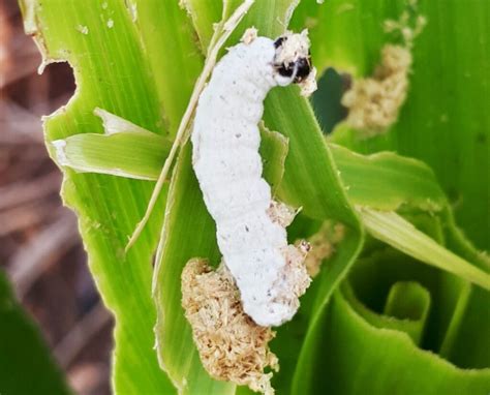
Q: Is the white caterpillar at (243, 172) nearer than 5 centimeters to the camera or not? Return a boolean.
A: False
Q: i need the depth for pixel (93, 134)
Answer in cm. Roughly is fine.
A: 11
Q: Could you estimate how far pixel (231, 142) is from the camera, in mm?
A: 101
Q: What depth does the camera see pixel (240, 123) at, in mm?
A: 102
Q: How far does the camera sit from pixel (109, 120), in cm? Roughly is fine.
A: 11
